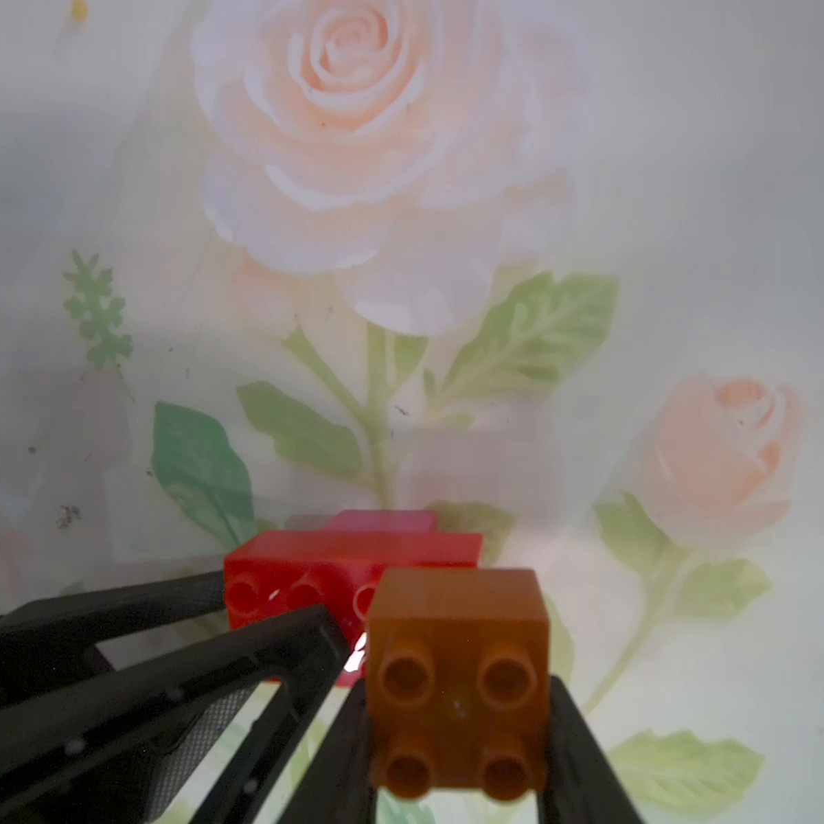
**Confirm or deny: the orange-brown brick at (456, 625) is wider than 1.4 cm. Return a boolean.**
true

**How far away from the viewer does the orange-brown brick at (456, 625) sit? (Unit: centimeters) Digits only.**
7.9

